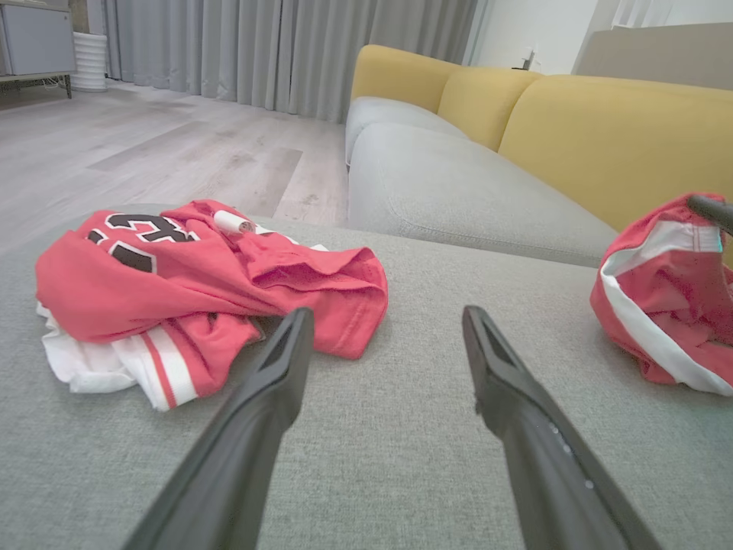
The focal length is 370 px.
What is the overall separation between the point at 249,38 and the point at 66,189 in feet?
8.34

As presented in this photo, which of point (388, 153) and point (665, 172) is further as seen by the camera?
point (388, 153)

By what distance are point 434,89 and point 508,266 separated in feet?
8.35

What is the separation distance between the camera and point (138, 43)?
313.7 centimetres

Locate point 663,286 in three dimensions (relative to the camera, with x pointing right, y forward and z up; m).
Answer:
(0.233, 0.274, -0.009)

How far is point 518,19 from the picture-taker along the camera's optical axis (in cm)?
228.4

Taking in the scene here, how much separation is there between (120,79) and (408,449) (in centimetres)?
410.6

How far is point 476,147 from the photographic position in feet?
4.35

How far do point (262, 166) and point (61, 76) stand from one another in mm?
1701

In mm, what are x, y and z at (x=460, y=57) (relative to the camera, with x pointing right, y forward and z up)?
(845, 3332, 1943)

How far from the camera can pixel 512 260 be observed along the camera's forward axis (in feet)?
1.44

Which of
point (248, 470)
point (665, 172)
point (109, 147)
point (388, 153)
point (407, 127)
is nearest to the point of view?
point (248, 470)

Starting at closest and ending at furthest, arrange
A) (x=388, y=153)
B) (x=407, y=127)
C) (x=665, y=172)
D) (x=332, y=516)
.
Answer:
(x=332, y=516)
(x=665, y=172)
(x=388, y=153)
(x=407, y=127)

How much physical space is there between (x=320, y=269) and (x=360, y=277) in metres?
0.04

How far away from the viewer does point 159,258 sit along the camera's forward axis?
0.711ft

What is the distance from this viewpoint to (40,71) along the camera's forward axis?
6.752ft

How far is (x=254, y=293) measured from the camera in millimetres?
208

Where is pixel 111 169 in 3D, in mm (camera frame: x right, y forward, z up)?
(-982, 1483, 408)

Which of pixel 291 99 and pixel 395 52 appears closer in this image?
pixel 395 52

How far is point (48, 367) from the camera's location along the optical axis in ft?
0.66

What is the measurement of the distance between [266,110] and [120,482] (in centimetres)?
356.4

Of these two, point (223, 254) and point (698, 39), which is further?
point (698, 39)

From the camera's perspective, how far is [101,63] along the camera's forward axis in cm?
261.8
